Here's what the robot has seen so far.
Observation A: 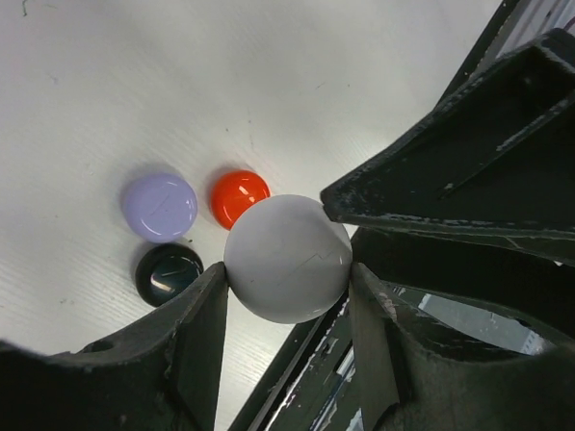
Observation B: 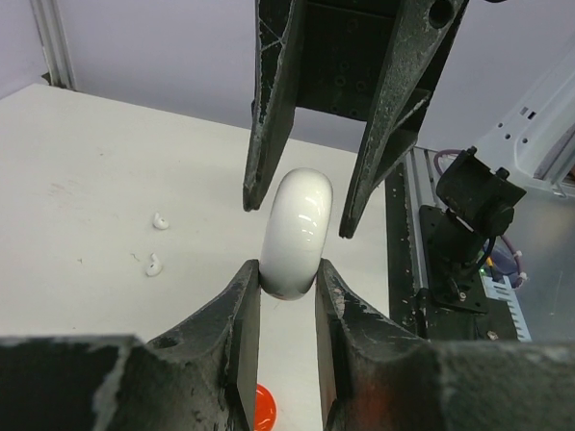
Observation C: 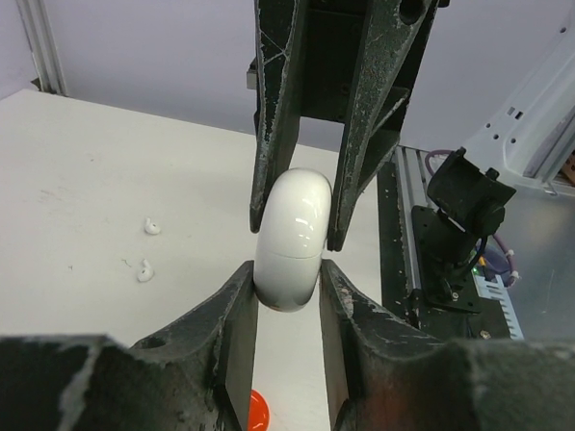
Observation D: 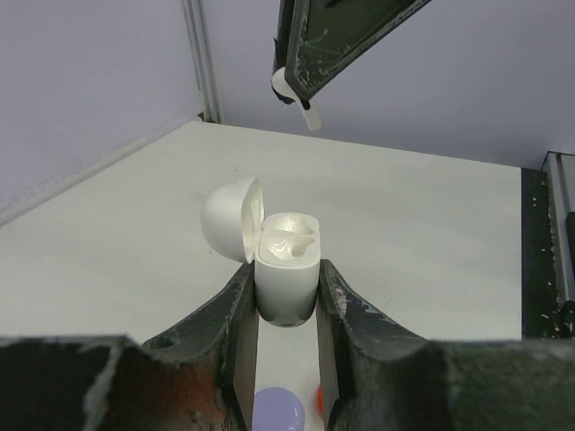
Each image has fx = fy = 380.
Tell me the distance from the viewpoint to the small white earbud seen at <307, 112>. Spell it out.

six inches

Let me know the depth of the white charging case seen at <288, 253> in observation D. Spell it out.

five inches

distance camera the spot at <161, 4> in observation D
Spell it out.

thirty inches

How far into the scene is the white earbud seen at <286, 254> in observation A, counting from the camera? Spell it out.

five inches

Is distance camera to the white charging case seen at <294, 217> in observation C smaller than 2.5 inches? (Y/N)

N

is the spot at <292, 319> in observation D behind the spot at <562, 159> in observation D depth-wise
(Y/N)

N

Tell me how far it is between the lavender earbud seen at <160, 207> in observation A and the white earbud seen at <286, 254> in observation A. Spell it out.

six inches

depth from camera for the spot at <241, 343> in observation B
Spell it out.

three inches

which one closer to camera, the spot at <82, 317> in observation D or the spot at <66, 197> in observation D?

the spot at <82, 317> in observation D

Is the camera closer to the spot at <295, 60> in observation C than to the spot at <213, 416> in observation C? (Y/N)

N

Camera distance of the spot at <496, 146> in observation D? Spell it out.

twenty-seven inches

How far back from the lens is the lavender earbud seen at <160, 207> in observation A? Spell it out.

ten inches

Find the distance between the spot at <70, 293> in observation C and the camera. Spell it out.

sixteen inches

